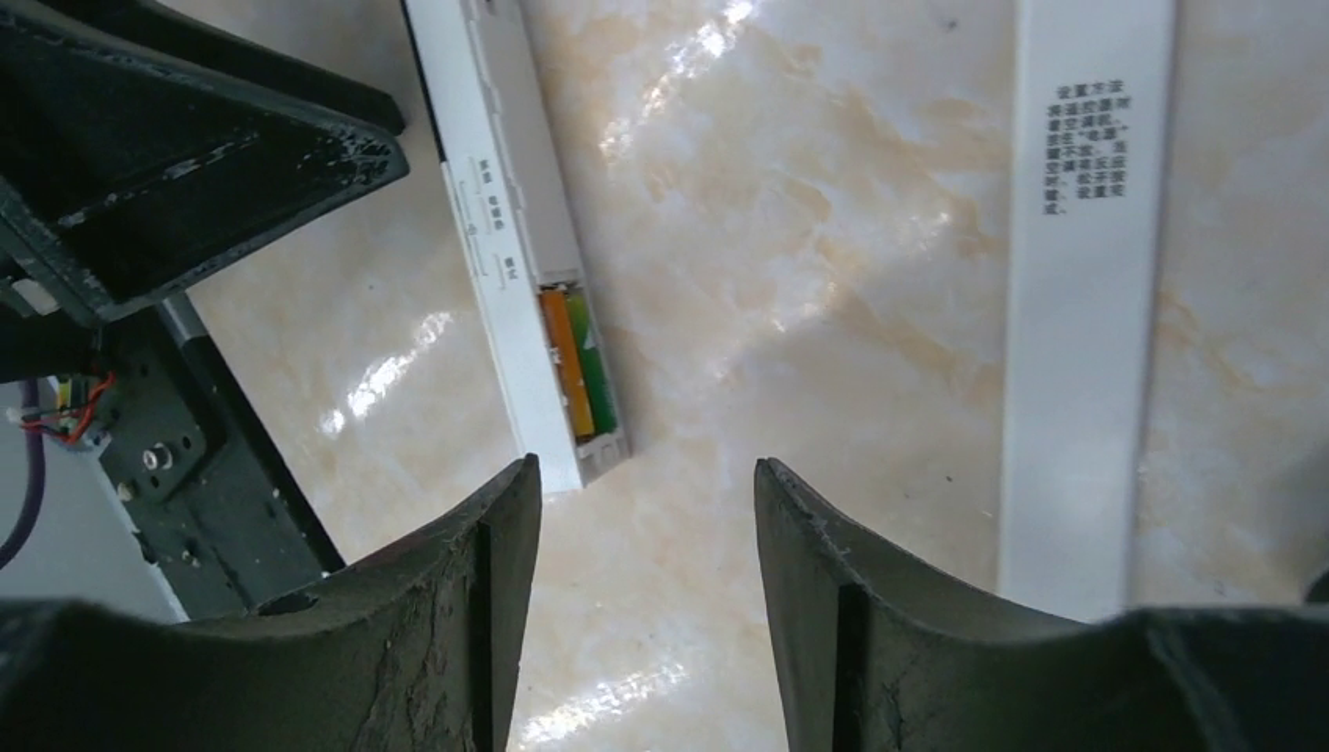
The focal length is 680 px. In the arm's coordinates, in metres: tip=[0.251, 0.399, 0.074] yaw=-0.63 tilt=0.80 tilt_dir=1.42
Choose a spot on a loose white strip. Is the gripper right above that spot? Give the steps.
Loose white strip: at (1091, 300)
Spot straight below the gripper: (733, 418)
Error right in the picture ~ 0.087 m
Error up in the picture ~ 0.039 m
Picture right, in the arm's axes = (cos(yaw), sin(yaw)) = (cos(-0.63), sin(-0.63)) = (0.808, -0.589)
Picture up, in the arm's axes = (-sin(yaw), cos(yaw)) = (0.589, 0.808)
Move = error right * picture right + error up * picture up = 0.087 * (0.808, -0.589) + 0.039 * (0.589, 0.808) = (0.093, -0.020) m
Target = tip + move = (0.251, 0.399) + (0.093, -0.020) = (0.344, 0.379) m
Length of the move = sqrt(0.093**2 + (-0.020)**2) = 0.095 m
Lined up (within 0.02 m)? 0.095 >= 0.02, so no
